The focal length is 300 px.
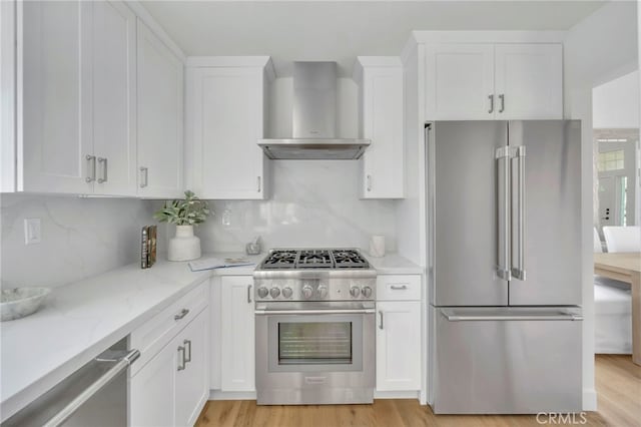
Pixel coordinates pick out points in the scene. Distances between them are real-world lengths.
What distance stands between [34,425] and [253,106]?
6.84 ft

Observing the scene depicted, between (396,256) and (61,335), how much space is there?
6.93ft

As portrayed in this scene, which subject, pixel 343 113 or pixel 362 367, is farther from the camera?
pixel 343 113

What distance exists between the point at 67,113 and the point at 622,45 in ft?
9.02

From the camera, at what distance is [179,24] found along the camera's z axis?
6.31ft

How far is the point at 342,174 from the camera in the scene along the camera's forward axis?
2719mm

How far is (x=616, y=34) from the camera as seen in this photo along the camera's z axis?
1.71 metres

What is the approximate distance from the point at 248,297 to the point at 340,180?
128 cm

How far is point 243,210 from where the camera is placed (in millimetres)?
2719

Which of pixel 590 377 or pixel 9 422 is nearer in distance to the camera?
pixel 9 422

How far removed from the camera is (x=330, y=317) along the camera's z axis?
1945 mm

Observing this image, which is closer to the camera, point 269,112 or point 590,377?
point 590,377

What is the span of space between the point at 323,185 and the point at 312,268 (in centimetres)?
96

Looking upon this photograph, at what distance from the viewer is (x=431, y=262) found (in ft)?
6.31

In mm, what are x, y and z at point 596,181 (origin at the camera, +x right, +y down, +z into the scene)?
(3622, -414, 3992)

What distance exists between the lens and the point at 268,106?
2668 mm

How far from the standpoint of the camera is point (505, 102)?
79.8 inches

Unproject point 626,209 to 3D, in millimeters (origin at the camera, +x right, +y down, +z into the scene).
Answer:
(4007, -46, 3982)

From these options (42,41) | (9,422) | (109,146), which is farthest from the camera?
(109,146)

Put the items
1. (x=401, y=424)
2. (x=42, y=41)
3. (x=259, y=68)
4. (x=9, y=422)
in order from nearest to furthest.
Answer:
(x=9, y=422)
(x=42, y=41)
(x=401, y=424)
(x=259, y=68)

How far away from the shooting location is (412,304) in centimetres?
201

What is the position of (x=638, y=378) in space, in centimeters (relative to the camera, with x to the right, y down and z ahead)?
(237, 123, 227)

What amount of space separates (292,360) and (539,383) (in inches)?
60.1
